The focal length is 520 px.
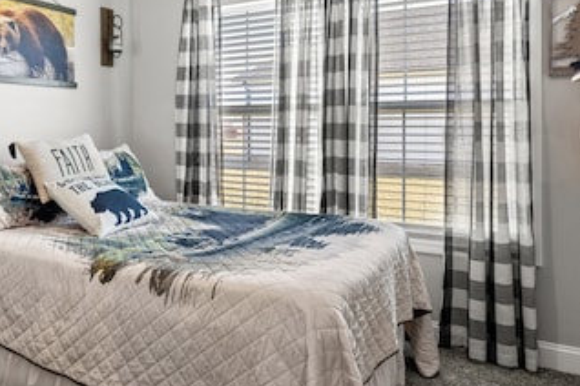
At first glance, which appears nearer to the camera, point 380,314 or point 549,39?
point 380,314

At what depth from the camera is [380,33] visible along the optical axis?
3.19 metres

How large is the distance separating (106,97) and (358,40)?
72.3 inches

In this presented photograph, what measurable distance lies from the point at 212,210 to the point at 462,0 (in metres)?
1.80

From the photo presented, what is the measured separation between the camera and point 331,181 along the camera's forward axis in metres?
3.26

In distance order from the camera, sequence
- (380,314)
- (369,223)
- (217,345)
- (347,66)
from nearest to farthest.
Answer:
(217,345)
(380,314)
(369,223)
(347,66)

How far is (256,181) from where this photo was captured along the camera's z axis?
3665 mm

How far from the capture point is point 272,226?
2.58 metres

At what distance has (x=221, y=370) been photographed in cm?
165

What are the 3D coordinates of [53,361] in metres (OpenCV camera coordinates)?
(-0.89, 0.63, 1.90)

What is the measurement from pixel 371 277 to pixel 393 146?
143 cm

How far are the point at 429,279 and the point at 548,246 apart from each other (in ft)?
2.05

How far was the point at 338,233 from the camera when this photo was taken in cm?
242

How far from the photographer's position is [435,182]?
322 centimetres

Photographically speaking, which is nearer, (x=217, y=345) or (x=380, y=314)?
(x=217, y=345)

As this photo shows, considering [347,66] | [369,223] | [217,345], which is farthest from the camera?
[347,66]

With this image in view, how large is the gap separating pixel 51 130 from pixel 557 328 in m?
3.10

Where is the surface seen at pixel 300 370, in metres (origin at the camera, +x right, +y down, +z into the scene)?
(0.01, 0.49, 1.56)

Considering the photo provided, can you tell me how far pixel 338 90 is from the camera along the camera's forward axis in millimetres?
3181

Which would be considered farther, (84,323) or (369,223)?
(369,223)

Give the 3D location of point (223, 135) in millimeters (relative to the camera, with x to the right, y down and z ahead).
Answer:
(-494, -420, 3693)

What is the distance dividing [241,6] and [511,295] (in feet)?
7.80

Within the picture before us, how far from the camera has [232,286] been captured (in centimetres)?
168
